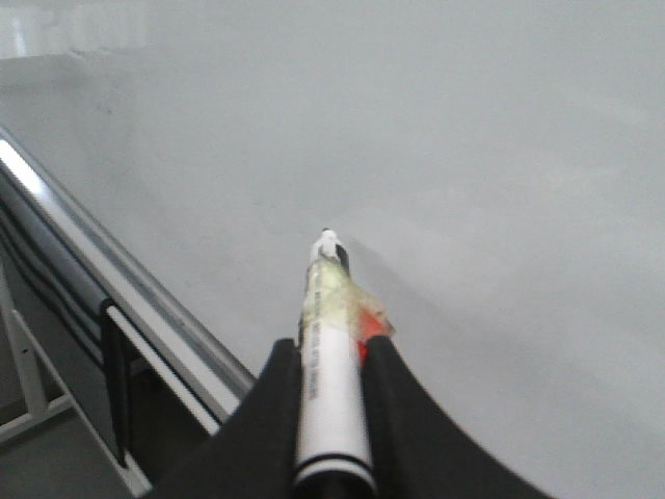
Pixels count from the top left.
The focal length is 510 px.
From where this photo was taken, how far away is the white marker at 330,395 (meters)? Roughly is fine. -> 0.09 meters
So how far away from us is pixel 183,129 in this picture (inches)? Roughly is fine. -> 13 inches
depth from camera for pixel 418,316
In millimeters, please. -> 224 millimeters
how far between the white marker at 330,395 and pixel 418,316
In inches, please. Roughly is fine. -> 5 inches
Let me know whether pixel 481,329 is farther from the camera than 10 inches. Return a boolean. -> false
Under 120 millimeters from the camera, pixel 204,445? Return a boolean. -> true
